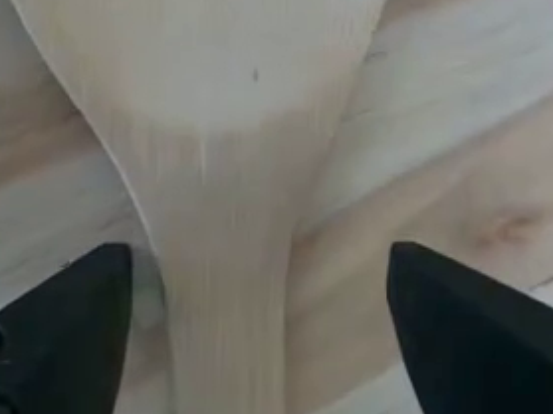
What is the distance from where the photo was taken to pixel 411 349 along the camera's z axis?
0.323 ft

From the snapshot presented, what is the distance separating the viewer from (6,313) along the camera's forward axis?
2.96 inches

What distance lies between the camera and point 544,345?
0.074 meters

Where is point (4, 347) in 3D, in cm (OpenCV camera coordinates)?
(-2.9, 1.5, 6.6)

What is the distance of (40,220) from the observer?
8.2 centimetres

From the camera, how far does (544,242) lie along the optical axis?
96mm

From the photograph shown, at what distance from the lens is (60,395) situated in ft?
0.230

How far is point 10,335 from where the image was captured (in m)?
0.069

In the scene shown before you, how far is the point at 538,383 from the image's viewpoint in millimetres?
72

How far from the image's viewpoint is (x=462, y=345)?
0.086 meters

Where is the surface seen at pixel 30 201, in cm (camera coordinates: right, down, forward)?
(-3.2, -0.1, 8.0)
